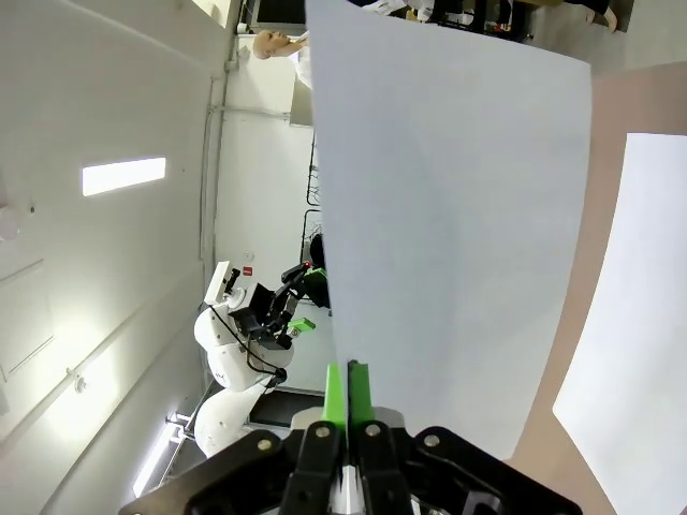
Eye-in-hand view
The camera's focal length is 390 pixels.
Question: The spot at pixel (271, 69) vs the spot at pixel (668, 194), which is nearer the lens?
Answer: the spot at pixel (668, 194)

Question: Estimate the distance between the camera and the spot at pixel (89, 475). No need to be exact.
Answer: ~2.2 m

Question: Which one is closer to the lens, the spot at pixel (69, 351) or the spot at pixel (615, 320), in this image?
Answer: the spot at pixel (615, 320)

